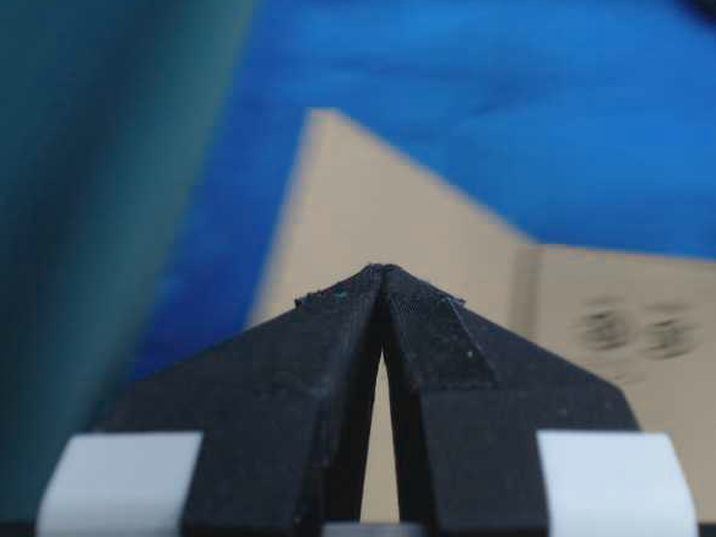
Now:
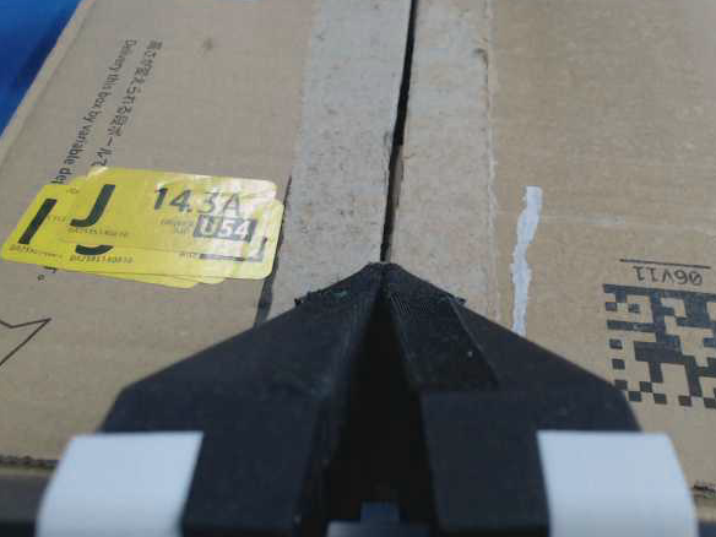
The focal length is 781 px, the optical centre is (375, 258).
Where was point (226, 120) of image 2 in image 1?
out of view
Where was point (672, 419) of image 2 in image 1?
out of view
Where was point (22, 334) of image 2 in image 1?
out of view
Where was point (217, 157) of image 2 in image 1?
out of view
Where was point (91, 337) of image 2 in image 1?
out of view
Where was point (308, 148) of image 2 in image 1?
out of view
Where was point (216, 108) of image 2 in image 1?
out of view
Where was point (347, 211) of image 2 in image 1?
out of view
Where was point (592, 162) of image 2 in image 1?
out of view
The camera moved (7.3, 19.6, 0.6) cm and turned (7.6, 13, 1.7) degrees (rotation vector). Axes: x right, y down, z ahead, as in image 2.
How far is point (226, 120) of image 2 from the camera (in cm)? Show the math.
Match in image 1: out of view, so can't triangulate
Depth ~ 19.7 cm
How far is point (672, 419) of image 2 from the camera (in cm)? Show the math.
Match in image 1: out of view, so can't triangulate
Depth ~ 16.6 cm
